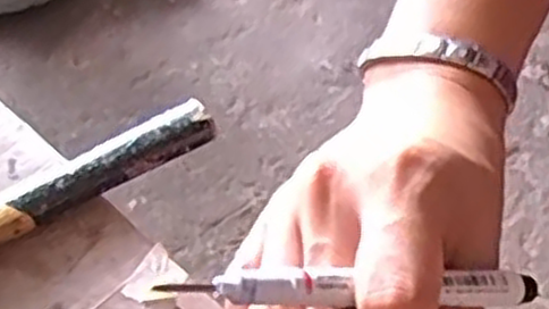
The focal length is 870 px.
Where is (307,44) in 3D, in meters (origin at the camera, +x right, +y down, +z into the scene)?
(0.056, -0.188, 1.512)

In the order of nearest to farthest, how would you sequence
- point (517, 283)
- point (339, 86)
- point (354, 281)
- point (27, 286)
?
point (354, 281), point (517, 283), point (27, 286), point (339, 86)

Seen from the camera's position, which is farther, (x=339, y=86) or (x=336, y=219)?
(x=339, y=86)

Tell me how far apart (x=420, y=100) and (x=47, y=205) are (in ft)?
0.467

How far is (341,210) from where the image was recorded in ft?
0.854

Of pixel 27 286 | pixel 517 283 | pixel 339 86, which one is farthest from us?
pixel 339 86

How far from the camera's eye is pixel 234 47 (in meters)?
1.507

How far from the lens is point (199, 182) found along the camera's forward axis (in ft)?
4.275

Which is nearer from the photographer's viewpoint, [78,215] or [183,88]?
[78,215]

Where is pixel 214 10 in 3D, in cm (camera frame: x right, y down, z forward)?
(-10.7, -25.6, 156.0)

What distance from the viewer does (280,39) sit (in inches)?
59.91

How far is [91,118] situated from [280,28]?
1.211 ft

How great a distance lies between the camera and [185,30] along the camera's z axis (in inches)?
60.37

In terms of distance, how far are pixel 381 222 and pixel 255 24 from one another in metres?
1.320

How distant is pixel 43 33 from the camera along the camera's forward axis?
1508 mm

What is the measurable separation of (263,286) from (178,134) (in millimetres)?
123

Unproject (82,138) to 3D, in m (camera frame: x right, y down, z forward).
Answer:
(-0.314, -0.027, 1.394)

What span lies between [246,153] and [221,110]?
13.7 centimetres

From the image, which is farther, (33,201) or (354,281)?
(33,201)

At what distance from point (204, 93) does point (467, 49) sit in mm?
1167

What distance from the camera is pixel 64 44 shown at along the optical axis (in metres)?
1.509

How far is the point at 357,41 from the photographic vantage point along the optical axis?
1.570m

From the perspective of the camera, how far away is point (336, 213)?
26.1 cm
